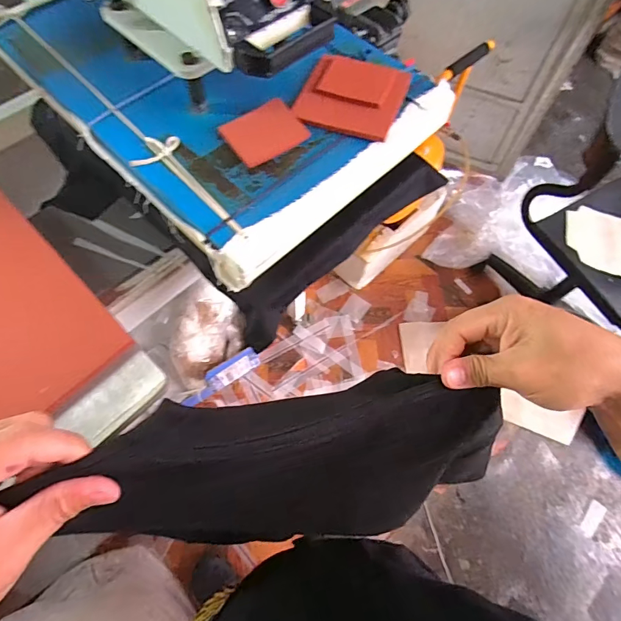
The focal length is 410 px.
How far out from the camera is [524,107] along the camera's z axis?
4.648 feet

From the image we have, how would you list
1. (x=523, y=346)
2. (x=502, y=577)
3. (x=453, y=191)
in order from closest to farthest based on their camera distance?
1. (x=523, y=346)
2. (x=502, y=577)
3. (x=453, y=191)

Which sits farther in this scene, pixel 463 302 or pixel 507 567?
pixel 463 302

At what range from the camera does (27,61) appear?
0.586 meters

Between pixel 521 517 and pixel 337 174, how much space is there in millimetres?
1253

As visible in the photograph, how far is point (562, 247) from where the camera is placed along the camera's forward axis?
1.027 m

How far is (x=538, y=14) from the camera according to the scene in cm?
120.2

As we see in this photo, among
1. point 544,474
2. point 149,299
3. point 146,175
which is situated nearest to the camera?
point 146,175

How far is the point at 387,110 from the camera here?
54.2 centimetres

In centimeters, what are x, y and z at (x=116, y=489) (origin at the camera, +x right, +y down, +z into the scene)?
(-10.6, 9.8, 22.3)

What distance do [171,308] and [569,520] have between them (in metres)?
1.352

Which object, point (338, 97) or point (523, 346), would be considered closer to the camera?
point (523, 346)

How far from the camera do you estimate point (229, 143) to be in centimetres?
51.2

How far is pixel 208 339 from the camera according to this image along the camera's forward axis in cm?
107.9

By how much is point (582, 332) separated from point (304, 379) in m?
1.165

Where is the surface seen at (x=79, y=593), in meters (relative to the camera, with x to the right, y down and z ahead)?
(-0.551, 0.676, 0.969)

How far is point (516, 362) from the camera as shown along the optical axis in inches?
10.67

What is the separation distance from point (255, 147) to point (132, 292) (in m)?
0.323

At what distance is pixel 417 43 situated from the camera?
1388mm

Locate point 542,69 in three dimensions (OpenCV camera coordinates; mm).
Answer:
(747, -774, 1307)

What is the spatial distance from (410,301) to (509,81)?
815mm

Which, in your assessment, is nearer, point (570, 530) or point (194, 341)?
point (194, 341)

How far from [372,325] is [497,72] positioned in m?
0.954
